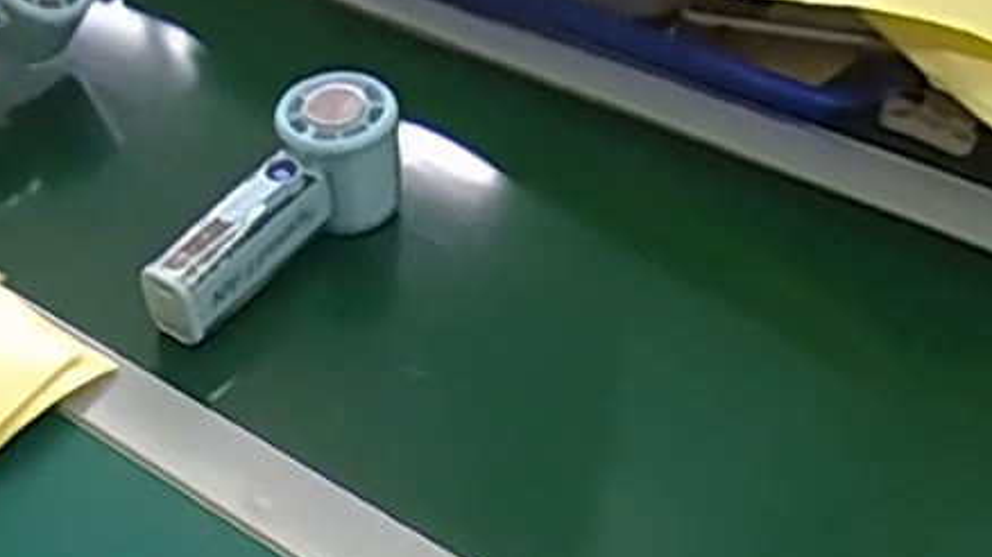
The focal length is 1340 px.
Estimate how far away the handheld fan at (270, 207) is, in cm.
62.5
